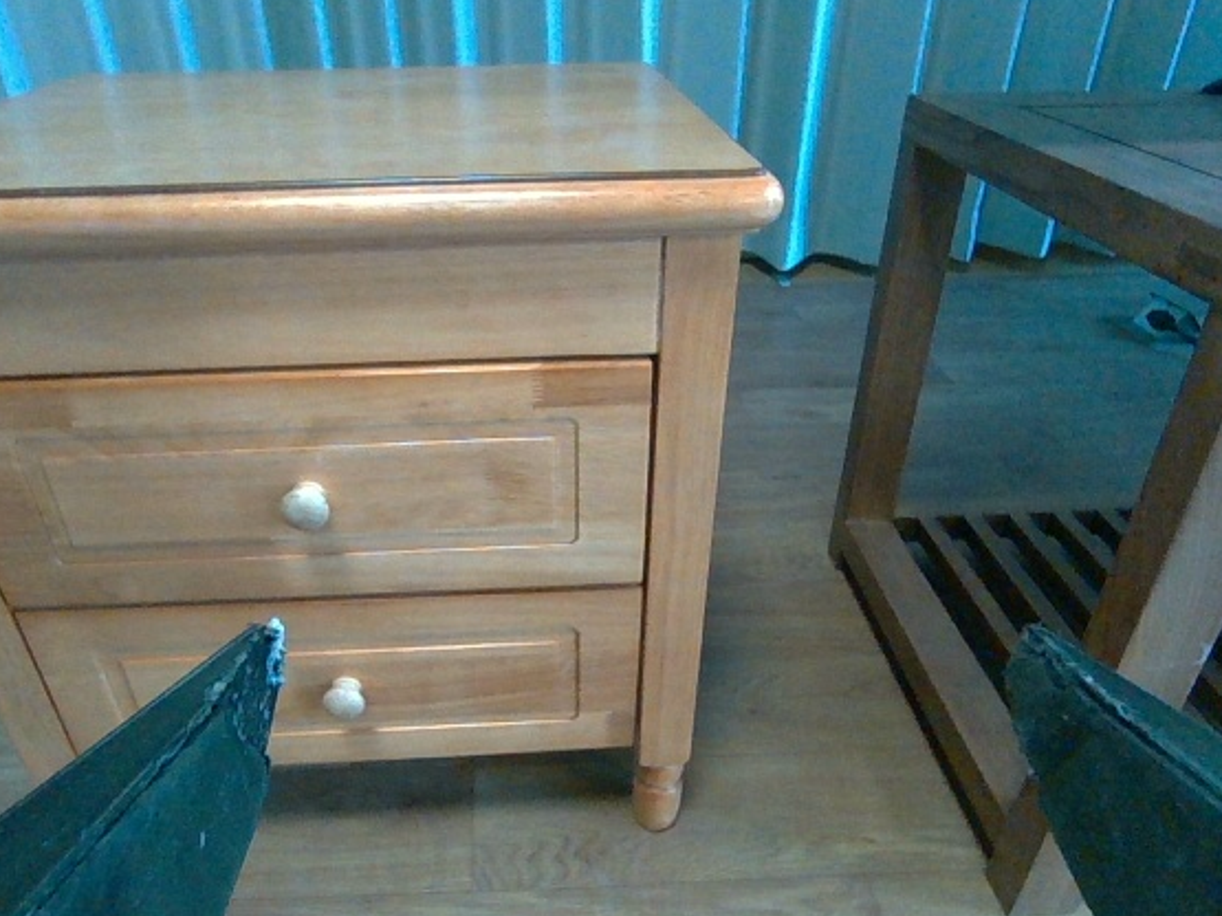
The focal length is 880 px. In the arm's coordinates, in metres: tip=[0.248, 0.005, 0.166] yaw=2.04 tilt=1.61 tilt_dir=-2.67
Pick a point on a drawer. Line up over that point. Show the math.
Drawer: pixel (461, 478)
Where the gripper would land: below the picture
Error right in the picture ~ -0.065 m
Error up in the picture ~ 0.332 m
Picture right, in the arm's axes = (cos(yaw), sin(yaw)) = (cos(2.04), sin(2.04)) = (-0.452, 0.892)
Picture up, in the arm's axes = (-sin(yaw), cos(yaw)) = (-0.892, -0.452)
Move = error right * picture right + error up * picture up = -0.065 * (-0.452, 0.892) + 0.332 * (-0.892, -0.452) = (-0.267, -0.208) m
Target = tip + move = (0.248, 0.005) + (-0.267, -0.208) = (-0.019, -0.203) m
Length of the move = sqrt((-0.267)**2 + (-0.208)**2) = 0.338 m
Already lined up (within 0.02 m)? 0.338 >= 0.02, so no
